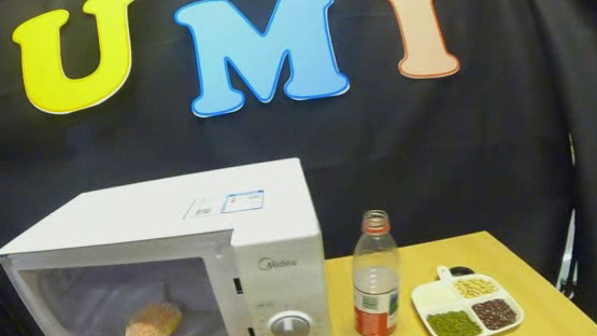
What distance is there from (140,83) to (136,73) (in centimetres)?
2.9

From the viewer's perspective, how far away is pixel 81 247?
12.25 inches

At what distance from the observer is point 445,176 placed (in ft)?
2.60

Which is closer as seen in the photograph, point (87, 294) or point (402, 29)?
point (87, 294)

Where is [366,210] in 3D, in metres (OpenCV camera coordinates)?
(0.161, 0.111, 0.797)

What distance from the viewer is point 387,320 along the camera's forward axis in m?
0.38

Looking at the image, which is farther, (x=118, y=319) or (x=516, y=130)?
(x=516, y=130)

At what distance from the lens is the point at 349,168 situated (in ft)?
2.56

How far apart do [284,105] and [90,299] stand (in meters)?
0.58

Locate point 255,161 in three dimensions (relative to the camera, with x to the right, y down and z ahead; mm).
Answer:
(-95, -18, 760)

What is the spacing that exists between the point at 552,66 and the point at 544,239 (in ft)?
1.79

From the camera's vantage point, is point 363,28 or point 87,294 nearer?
point 87,294

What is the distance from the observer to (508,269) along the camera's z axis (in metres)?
0.52

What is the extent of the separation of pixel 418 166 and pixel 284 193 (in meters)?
0.50

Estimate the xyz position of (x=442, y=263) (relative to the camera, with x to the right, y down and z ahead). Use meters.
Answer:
(0.278, 0.196, 0.590)

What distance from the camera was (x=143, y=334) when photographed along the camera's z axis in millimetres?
374

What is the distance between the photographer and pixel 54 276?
1.213ft

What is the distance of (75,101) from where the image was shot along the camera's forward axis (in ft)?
2.19

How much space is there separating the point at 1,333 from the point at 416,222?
2.815ft

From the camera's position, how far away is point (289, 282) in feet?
0.98

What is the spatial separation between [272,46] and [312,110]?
0.18m
